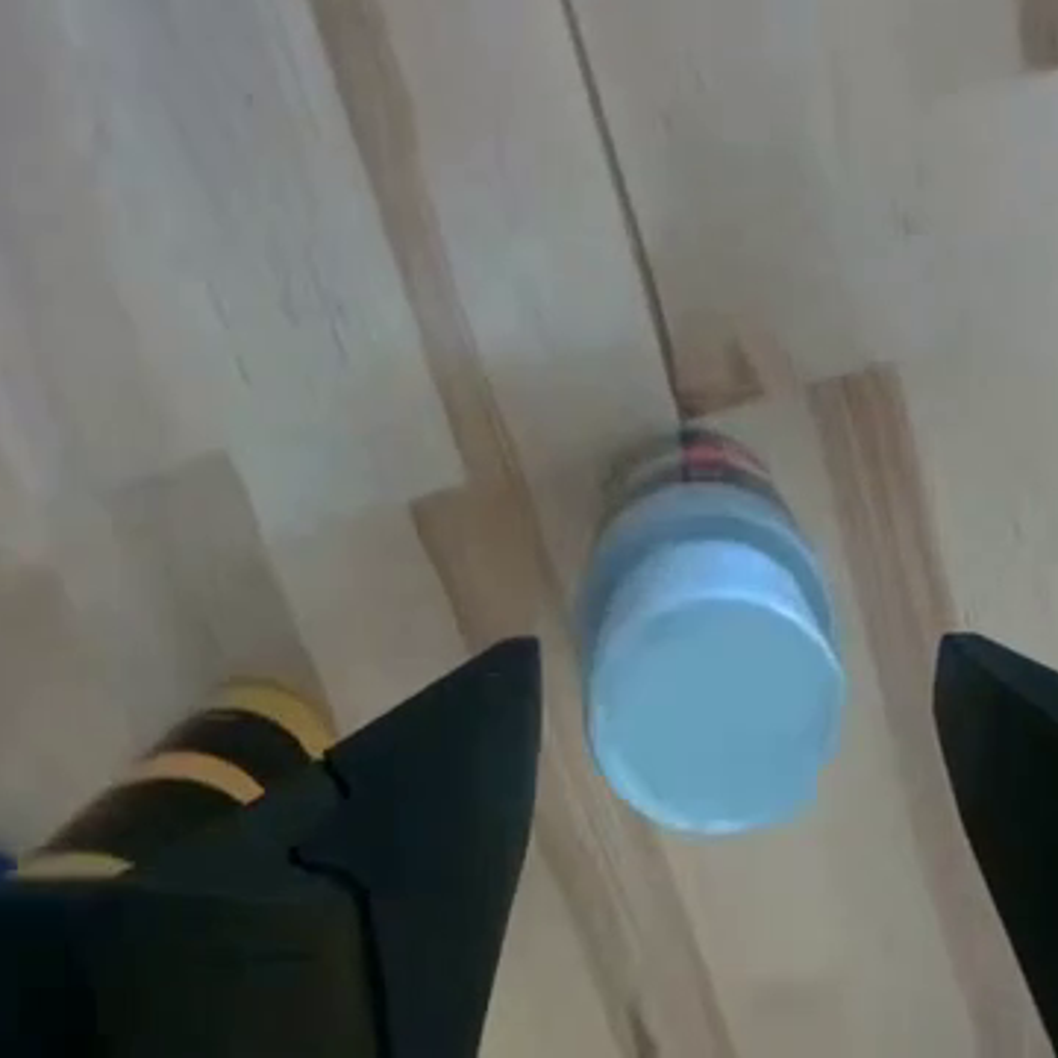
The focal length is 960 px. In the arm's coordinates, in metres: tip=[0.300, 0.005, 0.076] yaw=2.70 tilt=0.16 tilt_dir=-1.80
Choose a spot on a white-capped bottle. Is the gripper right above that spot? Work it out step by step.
White-capped bottle: at (712, 674)
Spot straight below the gripper: (763, 684)
Offset right in the picture ≈ -0.006 m
Offset up in the picture ≈ 0.006 m
Picture right, in the arm's axes = (cos(yaw), sin(yaw)) = (cos(2.70), sin(2.70)) = (-0.904, 0.427)
Picture up, in the arm's axes = (-sin(yaw), cos(yaw)) = (-0.427, -0.904)
Move = offset right × picture right + offset up × picture up = -0.006 × (-0.904, 0.427) + 0.006 × (-0.427, -0.904) = (0.003, -0.008) m
Goal = tip + move = (0.300, 0.005) + (0.003, -0.008) = (0.303, -0.003) m
Distance to move = √(0.003² + (-0.008)²) = 0.009 m
Lined up (within 0.02 m)? 0.009 < 0.02, so yes
